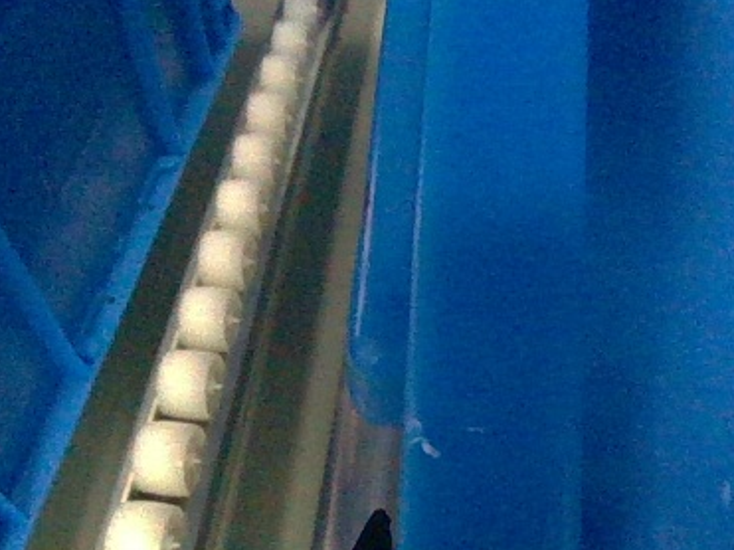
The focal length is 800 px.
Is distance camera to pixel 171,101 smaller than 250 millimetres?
Nope
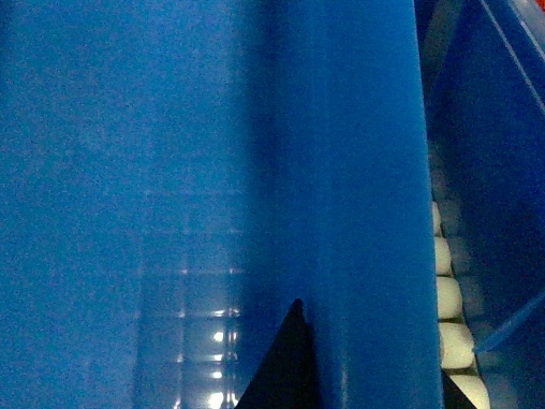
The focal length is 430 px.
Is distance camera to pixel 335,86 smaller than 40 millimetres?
Nope
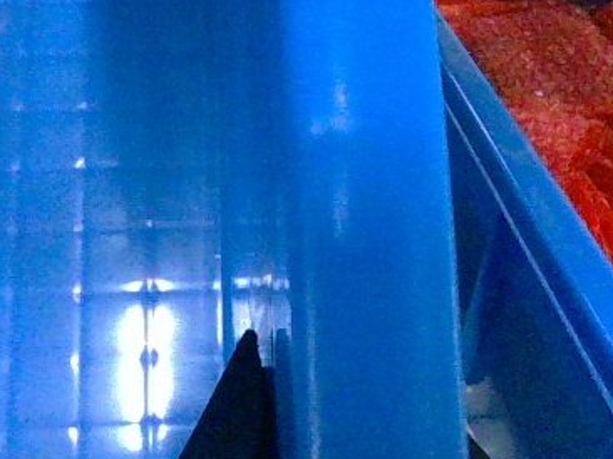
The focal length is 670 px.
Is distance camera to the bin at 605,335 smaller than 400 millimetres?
Yep
